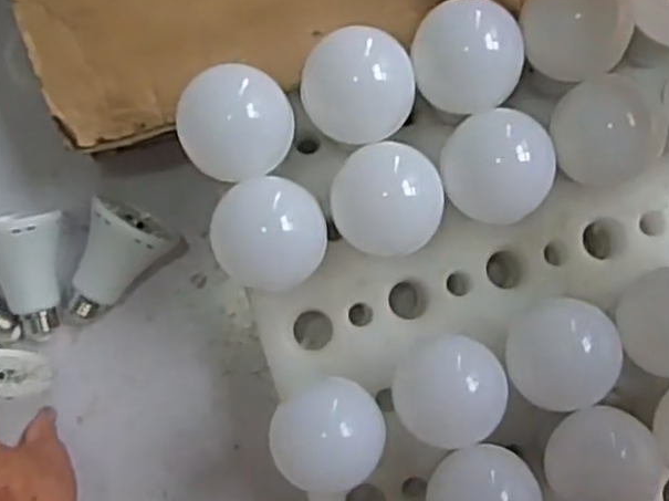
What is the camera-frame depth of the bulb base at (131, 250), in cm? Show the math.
Edge pixels: (114, 200), (85, 320)
True size parallel to the image plane ≈ 8.7 cm
Apparent size = √((114 - 85)² + (320 - 200)²) = 123 px
Focal length ≈ 820 px
Distance = focal length × true size / apparent size = 820 × 8.7 / 123 = 58.0 cm
